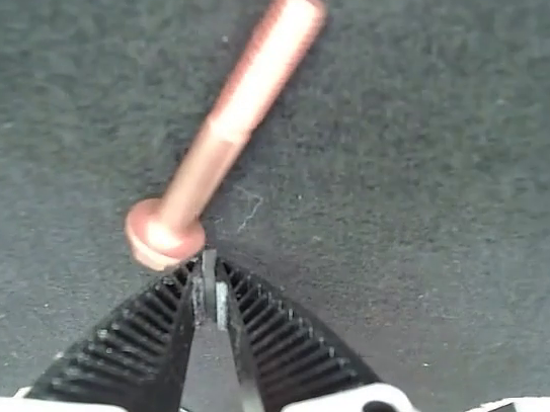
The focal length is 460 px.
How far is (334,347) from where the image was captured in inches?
3.82

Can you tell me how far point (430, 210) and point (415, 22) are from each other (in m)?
0.051

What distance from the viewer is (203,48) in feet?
0.324

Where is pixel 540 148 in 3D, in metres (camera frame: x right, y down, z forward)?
(0.060, -0.013, 0.108)

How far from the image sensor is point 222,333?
172mm

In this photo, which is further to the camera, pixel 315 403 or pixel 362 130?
pixel 362 130

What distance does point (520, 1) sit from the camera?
0.284 ft

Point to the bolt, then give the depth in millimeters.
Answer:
[232,132], 105 millimeters

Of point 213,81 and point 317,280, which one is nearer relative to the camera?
point 213,81

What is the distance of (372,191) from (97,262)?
96 mm

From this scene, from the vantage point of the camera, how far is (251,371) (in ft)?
0.303

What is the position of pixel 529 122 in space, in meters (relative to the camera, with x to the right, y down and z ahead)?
(0.055, -0.018, 0.104)

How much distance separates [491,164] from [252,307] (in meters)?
0.066

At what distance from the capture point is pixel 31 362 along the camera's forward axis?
0.217 m

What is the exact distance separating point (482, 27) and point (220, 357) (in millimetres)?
147

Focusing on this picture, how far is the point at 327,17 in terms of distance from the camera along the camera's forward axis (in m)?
0.092

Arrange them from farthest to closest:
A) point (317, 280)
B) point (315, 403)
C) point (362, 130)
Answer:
point (317, 280), point (362, 130), point (315, 403)

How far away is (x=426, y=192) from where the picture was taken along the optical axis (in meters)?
0.120
